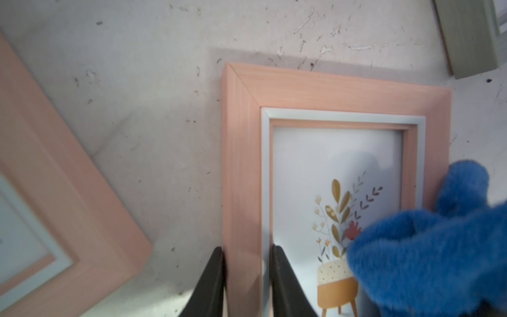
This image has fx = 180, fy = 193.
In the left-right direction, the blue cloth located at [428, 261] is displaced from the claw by 8.5 centimetres to the right.
